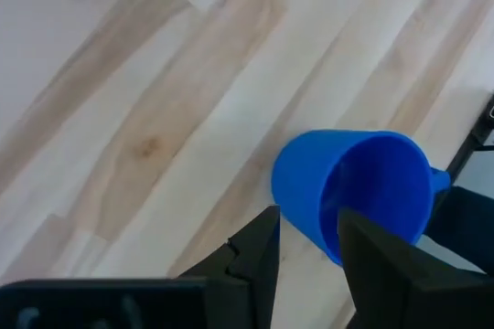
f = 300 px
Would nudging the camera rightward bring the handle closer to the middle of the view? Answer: Yes.
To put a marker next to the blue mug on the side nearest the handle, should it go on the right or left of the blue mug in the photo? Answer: Right.
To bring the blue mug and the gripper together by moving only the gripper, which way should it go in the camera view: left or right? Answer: Right.
